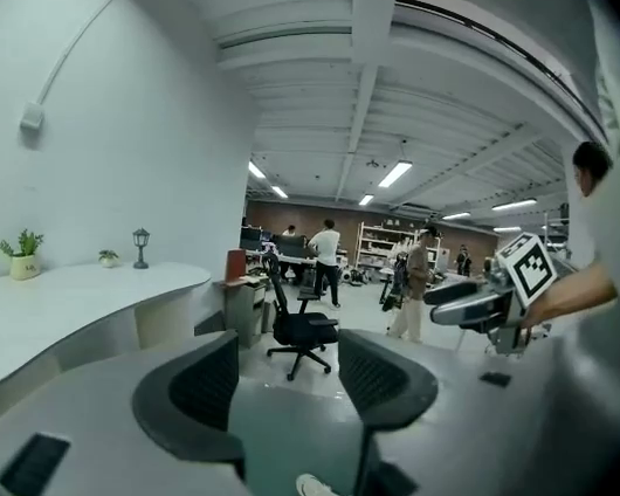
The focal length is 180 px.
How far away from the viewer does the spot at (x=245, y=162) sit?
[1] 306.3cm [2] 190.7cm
2
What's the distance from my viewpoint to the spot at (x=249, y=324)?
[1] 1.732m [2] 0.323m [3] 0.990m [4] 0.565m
1
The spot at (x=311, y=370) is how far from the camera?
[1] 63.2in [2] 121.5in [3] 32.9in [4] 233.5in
1
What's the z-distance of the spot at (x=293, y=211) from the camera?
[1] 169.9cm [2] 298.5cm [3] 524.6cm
3
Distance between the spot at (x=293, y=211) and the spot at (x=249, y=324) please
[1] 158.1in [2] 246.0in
1
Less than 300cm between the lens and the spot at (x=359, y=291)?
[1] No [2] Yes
1
